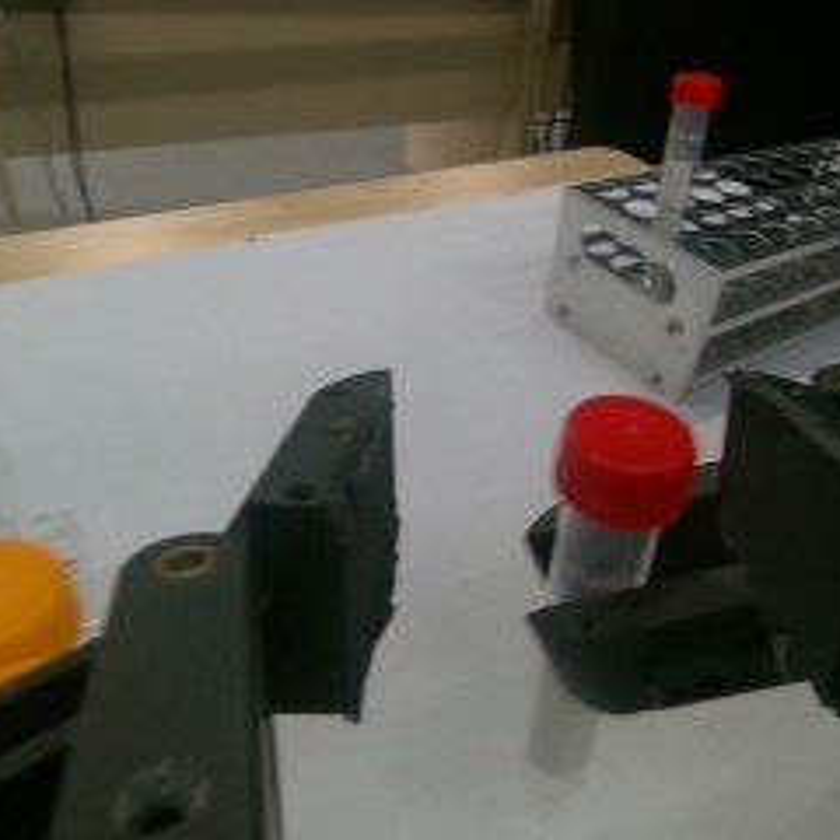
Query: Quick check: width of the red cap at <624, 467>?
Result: About 20 mm.
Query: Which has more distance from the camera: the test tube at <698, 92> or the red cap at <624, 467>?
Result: The test tube, I'd say.
